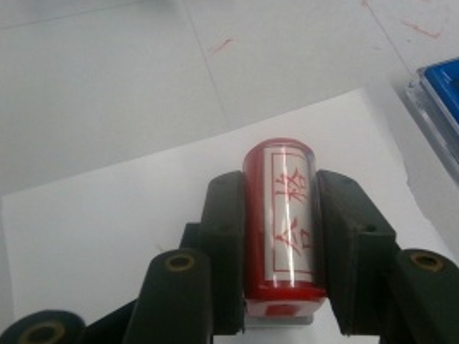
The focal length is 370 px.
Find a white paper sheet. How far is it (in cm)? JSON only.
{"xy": [91, 222], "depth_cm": 13.9}
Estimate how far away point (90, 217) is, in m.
0.139
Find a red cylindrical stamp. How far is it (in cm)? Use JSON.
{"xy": [284, 267], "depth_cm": 8.4}
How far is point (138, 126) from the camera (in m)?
0.162
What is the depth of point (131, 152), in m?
0.156
